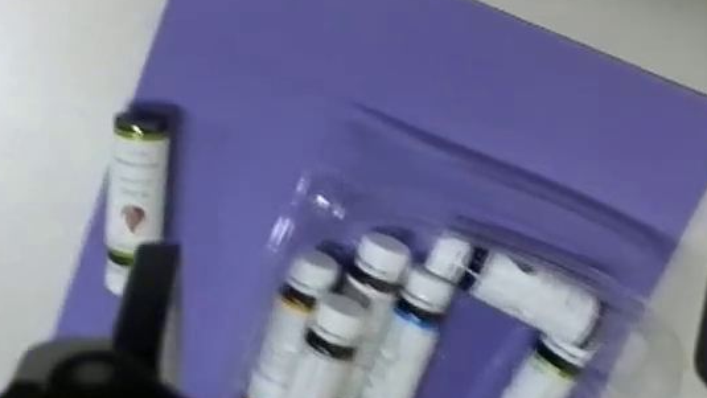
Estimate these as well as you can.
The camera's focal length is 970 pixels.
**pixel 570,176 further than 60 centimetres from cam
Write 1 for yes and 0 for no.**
0

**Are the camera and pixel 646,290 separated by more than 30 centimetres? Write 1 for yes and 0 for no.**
1

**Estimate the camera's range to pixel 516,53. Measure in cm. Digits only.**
43.1

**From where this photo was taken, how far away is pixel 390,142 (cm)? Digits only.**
43.6

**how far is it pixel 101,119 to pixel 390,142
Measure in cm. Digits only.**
12.9

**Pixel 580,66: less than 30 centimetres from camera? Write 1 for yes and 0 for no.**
0

